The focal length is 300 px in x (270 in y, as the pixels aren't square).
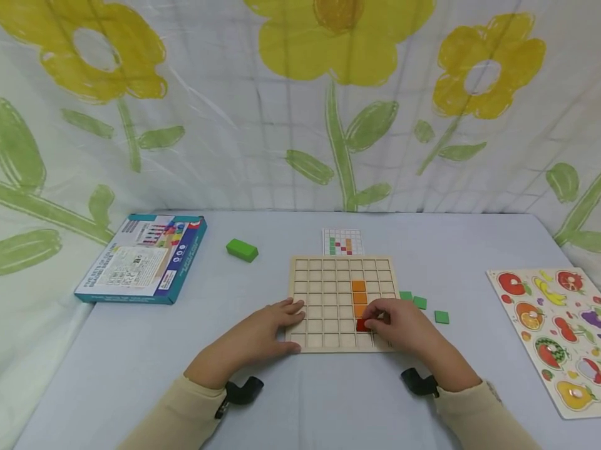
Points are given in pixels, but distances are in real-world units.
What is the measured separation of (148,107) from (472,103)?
0.570 metres

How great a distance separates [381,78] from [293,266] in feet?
1.393

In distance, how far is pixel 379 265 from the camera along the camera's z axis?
2.067 ft

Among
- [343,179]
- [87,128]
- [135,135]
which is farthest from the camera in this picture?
[343,179]

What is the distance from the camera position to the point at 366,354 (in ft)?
1.653

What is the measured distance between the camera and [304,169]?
2.111 ft

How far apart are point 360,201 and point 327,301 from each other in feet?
0.916

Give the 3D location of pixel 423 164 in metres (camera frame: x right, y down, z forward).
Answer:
(0.274, -0.150, 0.634)

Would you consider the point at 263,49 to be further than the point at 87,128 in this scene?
No

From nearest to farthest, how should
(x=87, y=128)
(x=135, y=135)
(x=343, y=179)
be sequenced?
(x=87, y=128) → (x=135, y=135) → (x=343, y=179)

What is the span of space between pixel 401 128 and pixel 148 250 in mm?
570

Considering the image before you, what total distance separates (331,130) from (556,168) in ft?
1.708

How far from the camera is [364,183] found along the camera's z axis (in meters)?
0.658

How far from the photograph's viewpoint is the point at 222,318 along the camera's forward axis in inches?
21.05

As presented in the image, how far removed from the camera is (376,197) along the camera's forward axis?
68.7 centimetres

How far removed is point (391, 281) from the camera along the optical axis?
603 millimetres

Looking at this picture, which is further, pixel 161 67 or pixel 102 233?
pixel 102 233

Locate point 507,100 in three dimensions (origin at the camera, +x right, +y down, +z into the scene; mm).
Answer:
(373, -251, 500)

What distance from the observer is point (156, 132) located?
1.884 feet

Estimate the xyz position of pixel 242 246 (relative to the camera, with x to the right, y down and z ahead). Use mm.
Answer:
(-122, 51, 646)

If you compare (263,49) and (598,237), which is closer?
(263,49)

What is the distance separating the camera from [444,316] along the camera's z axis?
1.773 feet

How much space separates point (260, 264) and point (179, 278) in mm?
156
